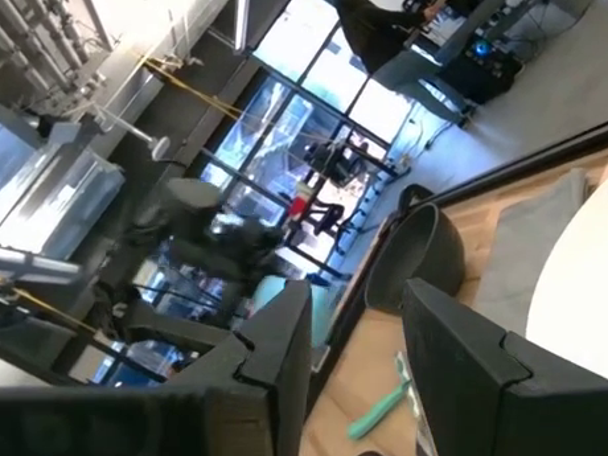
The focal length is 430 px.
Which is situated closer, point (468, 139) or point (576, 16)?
point (576, 16)

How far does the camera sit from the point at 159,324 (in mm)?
746

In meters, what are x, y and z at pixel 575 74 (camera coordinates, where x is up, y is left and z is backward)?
(0.900, -1.594, -2.420)

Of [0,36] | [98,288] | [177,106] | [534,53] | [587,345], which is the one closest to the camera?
[587,345]

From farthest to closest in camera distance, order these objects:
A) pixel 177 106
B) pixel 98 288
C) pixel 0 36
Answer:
1. pixel 177 106
2. pixel 0 36
3. pixel 98 288

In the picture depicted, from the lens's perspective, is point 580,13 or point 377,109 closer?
point 580,13

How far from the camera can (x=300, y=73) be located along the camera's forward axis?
4361 millimetres

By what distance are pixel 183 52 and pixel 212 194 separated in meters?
4.177

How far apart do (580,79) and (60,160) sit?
12.815ft

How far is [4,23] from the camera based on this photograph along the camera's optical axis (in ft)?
8.821

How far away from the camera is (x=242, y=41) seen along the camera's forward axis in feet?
14.124

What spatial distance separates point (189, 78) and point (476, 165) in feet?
9.452

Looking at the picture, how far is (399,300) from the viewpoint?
0.488 metres

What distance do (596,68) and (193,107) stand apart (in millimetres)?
3392

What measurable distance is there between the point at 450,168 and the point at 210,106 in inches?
93.81

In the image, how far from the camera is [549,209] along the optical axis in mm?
412

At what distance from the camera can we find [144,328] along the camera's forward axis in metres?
0.740

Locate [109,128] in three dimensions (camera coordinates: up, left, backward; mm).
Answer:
(889, 1742, -3934)

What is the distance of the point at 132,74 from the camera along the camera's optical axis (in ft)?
12.550

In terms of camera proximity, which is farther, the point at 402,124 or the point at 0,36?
the point at 402,124

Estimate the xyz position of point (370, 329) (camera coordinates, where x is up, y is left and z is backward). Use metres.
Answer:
(-0.166, -0.109, -0.697)

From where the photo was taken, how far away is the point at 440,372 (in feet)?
0.267

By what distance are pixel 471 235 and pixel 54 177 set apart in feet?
12.888
